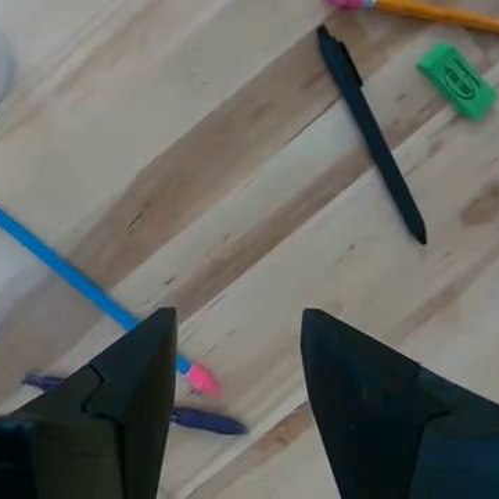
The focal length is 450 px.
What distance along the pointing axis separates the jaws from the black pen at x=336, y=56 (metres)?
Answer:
0.197
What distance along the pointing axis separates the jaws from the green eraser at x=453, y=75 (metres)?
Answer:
0.198
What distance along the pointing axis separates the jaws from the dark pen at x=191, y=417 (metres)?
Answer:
0.133
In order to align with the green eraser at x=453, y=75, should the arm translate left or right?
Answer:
right
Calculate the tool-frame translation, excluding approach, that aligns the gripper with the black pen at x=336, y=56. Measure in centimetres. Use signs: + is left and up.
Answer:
(-6.8, 7.5)
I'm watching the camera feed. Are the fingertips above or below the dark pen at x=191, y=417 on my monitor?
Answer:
above
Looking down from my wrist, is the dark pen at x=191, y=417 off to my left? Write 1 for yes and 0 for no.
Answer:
1
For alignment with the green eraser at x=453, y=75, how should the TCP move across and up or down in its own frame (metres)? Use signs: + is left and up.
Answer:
(-0.142, 0.065)
